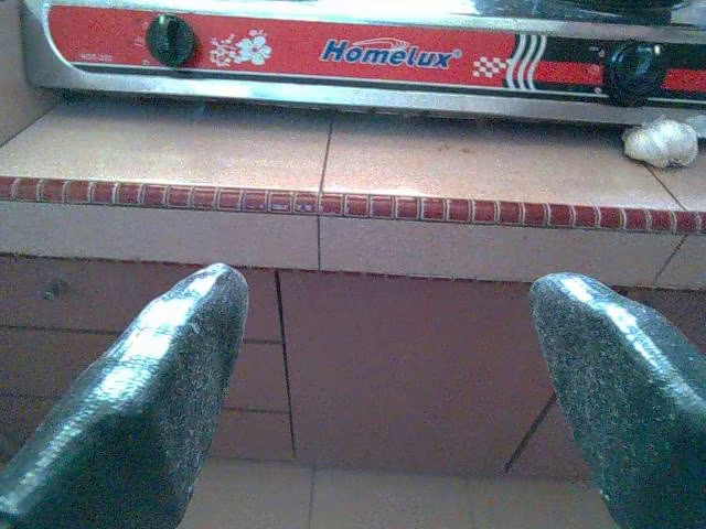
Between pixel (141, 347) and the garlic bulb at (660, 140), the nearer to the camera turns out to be pixel (141, 347).
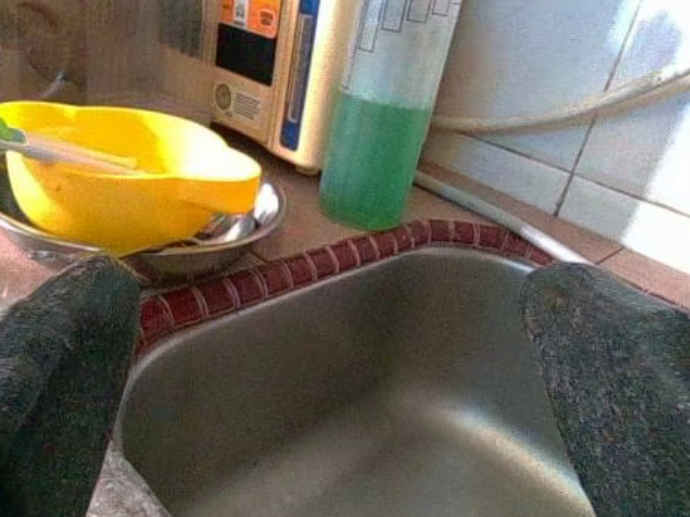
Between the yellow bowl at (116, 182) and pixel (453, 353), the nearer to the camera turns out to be the yellow bowl at (116, 182).
